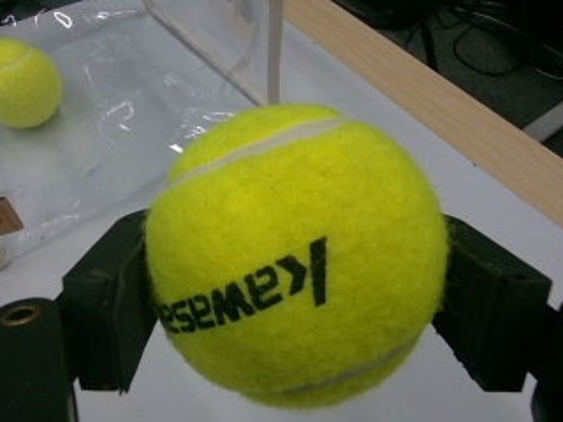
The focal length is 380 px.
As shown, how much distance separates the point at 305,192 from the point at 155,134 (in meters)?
0.282

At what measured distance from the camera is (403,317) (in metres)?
0.069

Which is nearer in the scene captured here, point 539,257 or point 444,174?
point 539,257

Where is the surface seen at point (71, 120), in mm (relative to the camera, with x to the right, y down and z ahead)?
(-181, -78, 316)

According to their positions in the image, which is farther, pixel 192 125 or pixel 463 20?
pixel 463 20

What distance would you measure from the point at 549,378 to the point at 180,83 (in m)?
0.351

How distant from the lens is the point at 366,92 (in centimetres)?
36.9

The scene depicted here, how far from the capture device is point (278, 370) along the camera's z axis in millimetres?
68

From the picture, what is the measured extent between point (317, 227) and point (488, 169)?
0.345 meters

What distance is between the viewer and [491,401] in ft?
0.770

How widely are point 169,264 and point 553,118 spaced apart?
1540mm

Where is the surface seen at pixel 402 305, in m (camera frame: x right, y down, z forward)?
(0.021, 0.016, 0.069)

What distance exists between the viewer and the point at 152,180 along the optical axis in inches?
11.51

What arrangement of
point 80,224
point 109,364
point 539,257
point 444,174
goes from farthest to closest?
point 444,174
point 539,257
point 80,224
point 109,364

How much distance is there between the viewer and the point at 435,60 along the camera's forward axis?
56.23 inches

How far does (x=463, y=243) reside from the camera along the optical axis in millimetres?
84

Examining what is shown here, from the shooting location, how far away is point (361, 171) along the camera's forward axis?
68 mm

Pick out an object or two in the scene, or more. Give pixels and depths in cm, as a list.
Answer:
- ball [296,255]: 6.4 cm
